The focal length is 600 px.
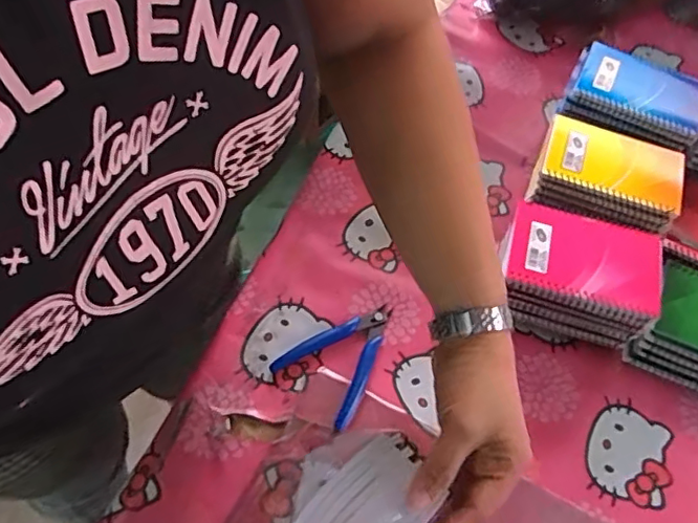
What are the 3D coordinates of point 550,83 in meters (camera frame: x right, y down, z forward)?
(0.261, -0.230, 0.745)

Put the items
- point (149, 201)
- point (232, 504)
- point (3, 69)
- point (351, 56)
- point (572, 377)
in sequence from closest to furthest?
point (3, 69) → point (149, 201) → point (351, 56) → point (232, 504) → point (572, 377)

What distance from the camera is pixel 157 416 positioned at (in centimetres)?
81.4

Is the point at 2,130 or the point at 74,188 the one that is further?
the point at 74,188

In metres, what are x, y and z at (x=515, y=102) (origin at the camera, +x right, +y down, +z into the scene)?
(0.205, -0.196, 0.714)

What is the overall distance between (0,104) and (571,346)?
0.51 metres

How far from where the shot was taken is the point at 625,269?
50.7cm

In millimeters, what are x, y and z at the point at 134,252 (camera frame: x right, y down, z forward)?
(-86, -4, 249)

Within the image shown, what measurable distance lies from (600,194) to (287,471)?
1.234ft

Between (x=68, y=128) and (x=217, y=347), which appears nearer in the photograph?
(x=68, y=128)

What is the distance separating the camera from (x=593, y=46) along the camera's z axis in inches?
25.01

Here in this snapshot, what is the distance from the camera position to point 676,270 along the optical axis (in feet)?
1.81

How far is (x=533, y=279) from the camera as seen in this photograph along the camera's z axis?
1.666 ft

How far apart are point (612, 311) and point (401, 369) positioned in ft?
0.63

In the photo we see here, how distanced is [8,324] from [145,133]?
3.27 inches

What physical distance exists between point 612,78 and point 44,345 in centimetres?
58.8

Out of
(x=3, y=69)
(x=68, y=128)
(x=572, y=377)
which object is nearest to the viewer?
(x=3, y=69)

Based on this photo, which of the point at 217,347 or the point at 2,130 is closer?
the point at 2,130

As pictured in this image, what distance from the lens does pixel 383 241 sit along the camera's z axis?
0.61 metres

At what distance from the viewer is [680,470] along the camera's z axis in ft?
1.67

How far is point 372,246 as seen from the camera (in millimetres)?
610

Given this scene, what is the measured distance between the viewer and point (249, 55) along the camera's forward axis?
0.24 metres

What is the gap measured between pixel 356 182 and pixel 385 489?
0.35 metres
